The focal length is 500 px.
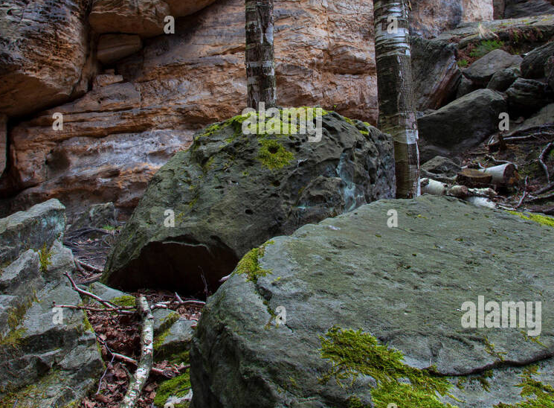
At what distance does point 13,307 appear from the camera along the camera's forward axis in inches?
143

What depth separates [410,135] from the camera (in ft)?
22.9

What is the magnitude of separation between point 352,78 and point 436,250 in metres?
9.40

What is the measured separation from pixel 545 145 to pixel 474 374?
30.6ft

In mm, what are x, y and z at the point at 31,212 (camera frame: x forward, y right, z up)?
(4385, -2144, -63)

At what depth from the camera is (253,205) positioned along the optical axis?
4940 millimetres

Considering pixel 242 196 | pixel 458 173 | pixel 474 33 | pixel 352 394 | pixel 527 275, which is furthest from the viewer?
pixel 474 33

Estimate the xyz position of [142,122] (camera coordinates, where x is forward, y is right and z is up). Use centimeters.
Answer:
(1128, -308, 189)

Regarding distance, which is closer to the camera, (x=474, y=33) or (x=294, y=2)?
(x=294, y=2)

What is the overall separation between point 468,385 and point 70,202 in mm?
10351

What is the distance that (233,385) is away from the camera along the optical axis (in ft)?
7.52

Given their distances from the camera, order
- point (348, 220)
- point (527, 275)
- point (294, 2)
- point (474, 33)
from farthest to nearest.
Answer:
point (474, 33), point (294, 2), point (348, 220), point (527, 275)

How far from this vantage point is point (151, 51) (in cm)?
1158

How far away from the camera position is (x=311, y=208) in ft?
16.5

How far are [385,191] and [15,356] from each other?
14.5ft

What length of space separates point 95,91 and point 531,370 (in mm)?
10992

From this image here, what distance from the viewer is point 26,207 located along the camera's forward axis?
35.6 ft

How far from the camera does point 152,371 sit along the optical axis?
142 inches

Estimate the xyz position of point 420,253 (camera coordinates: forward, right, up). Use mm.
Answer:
(3438, 987, -330)

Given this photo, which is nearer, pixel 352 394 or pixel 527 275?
pixel 352 394

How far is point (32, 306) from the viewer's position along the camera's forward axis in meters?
3.83

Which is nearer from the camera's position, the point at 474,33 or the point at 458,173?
the point at 458,173

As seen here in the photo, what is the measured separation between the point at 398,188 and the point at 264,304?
4868 millimetres
